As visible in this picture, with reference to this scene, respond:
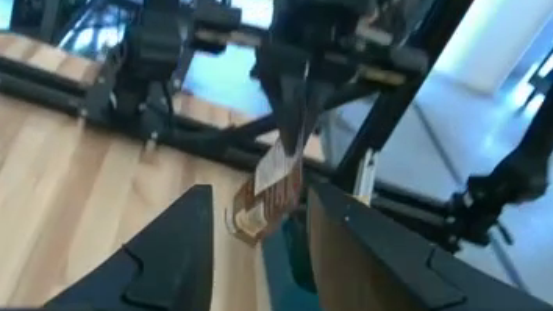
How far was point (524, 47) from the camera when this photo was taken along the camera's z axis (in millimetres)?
4143

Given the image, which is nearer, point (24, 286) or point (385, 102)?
point (24, 286)

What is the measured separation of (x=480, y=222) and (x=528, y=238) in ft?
6.890

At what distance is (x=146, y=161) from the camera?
2.344 ft

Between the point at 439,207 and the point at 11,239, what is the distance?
67.9 centimetres

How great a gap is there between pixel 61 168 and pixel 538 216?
2.957 metres

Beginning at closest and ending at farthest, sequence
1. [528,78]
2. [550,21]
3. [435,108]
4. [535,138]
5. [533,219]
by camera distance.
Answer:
[535,138] < [533,219] < [435,108] < [550,21] < [528,78]

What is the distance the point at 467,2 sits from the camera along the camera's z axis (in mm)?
659

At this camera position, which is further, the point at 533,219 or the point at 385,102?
the point at 533,219

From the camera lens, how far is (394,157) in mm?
2938

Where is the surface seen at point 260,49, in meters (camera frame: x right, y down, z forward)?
(-0.013, -0.081, 0.383)

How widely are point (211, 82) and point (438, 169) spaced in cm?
139.4

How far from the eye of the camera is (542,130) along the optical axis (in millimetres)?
783

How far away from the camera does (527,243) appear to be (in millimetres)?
2701

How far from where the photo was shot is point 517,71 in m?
4.502

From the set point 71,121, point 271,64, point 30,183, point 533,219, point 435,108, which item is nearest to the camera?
point 271,64

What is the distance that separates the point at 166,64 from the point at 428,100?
3523 millimetres

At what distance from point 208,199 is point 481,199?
84.6cm

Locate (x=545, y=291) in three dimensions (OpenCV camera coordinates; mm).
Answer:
(1177, 592, 2404)

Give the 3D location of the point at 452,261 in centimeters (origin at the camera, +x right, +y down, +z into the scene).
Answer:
(2.4, 1.5, 7.5)

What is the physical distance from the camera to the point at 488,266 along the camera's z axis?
2.372m

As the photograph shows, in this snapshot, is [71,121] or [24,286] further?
[71,121]

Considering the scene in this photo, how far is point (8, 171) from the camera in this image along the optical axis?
1.929 ft
